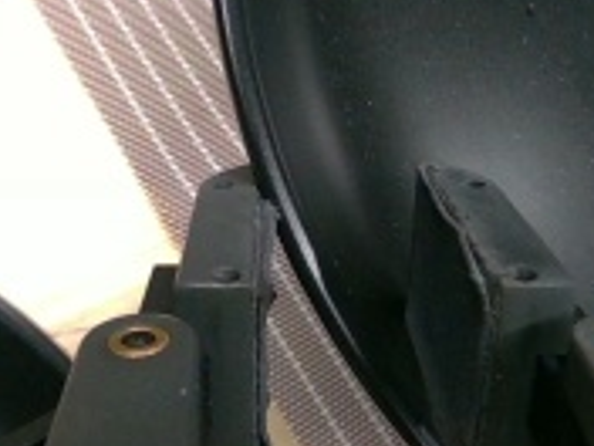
the mat near [102, 25] camera distance - 24.6 centimetres.
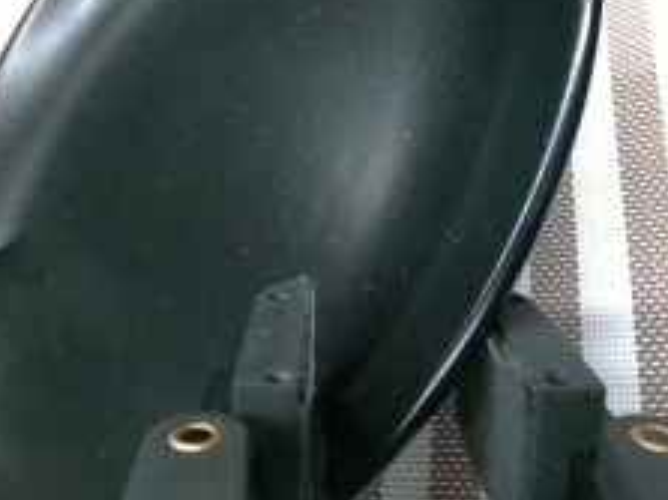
the plate near [268, 157] camera distance - 16.6 centimetres.
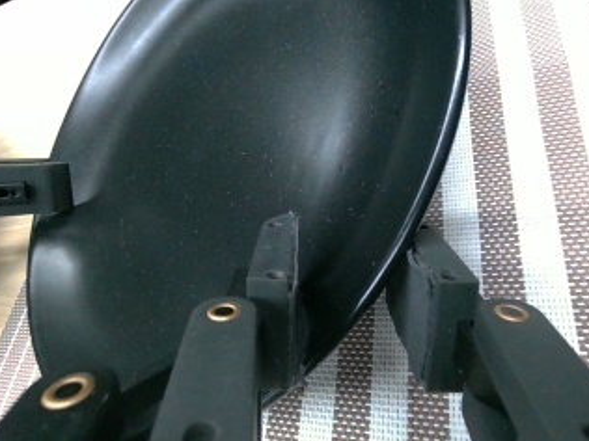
the mat near [586, 166] camera distance - 12.5 centimetres.
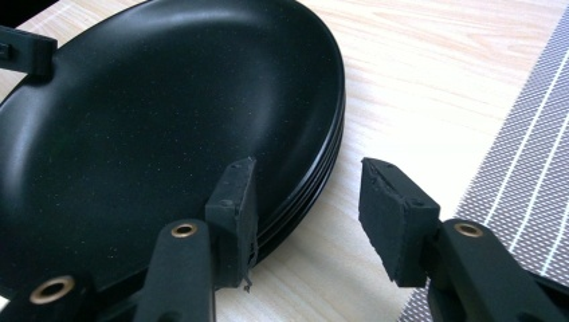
the top plate near [154, 108] camera distance - 20.0 centimetres.
